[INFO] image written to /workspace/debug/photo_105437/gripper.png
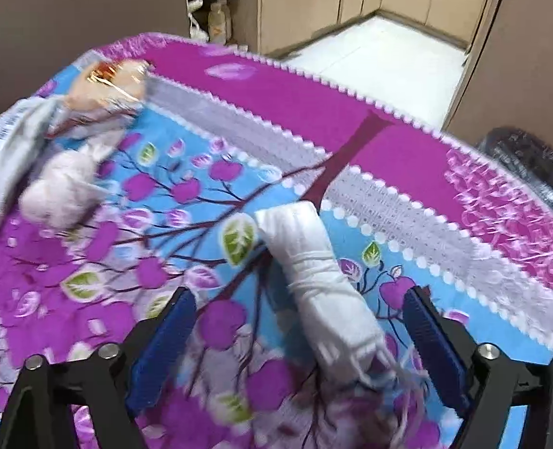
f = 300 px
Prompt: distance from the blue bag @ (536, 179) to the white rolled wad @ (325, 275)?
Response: 664 mm

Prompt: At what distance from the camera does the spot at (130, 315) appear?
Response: 129 mm

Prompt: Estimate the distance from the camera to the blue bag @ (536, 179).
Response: 467 mm

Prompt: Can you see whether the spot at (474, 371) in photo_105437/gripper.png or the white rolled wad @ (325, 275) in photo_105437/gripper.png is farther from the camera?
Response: The white rolled wad @ (325, 275) in photo_105437/gripper.png

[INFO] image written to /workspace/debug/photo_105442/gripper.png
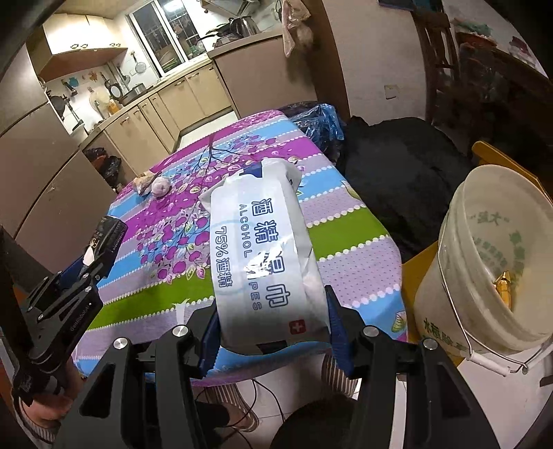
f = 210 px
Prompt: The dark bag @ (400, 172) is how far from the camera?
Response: 690 mm

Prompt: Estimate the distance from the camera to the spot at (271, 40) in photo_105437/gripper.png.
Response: 1129 mm

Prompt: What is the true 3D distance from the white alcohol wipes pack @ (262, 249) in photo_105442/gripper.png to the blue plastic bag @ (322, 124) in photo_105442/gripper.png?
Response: 937 mm

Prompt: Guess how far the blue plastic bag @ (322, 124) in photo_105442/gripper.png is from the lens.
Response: 856 mm

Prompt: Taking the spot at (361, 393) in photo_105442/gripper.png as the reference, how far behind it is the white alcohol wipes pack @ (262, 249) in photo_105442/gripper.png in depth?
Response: 51 mm

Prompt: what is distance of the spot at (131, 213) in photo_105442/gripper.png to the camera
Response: 424 mm

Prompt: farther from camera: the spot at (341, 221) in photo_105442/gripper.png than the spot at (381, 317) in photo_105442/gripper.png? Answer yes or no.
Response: Yes

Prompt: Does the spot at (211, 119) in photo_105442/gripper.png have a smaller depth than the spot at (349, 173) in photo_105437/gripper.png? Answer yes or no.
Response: No

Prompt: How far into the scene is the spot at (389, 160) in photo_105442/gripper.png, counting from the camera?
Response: 736 mm

